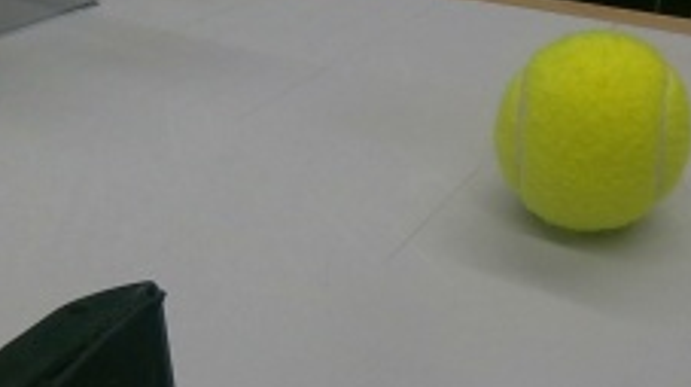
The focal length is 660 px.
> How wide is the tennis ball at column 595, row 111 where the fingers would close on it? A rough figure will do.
About 6 centimetres.
